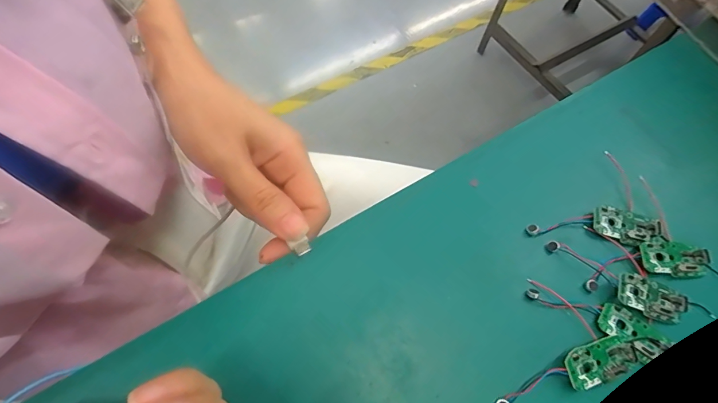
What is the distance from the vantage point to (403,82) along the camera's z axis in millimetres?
1258

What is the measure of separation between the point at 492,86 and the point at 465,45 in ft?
0.59

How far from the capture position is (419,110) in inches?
48.77

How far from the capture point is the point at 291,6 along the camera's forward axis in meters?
1.57

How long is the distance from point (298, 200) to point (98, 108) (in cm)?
10.3

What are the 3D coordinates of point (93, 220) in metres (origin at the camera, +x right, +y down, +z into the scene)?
(-0.126, 0.009, 0.194)

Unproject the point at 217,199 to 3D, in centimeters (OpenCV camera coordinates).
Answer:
(-13.1, -0.2, 38.3)

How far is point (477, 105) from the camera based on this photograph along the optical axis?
48.30 inches

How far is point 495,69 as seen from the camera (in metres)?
1.28

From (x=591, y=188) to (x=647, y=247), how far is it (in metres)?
0.04

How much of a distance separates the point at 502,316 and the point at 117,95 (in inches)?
8.52

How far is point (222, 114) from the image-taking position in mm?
217

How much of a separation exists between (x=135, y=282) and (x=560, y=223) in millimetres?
272

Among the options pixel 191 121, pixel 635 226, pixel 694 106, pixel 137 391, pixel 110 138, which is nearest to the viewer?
pixel 137 391

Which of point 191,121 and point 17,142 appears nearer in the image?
point 17,142

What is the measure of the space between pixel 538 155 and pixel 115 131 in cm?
23.1

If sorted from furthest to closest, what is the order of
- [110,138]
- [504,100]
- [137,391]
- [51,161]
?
1. [504,100]
2. [110,138]
3. [51,161]
4. [137,391]

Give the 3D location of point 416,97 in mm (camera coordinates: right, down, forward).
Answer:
(173, -314, 1257)

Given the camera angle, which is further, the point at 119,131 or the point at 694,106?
the point at 694,106

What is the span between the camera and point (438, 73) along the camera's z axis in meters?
1.30

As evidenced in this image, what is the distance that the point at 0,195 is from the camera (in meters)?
0.15

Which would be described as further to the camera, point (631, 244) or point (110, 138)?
point (631, 244)

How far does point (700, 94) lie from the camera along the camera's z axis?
29.1 cm
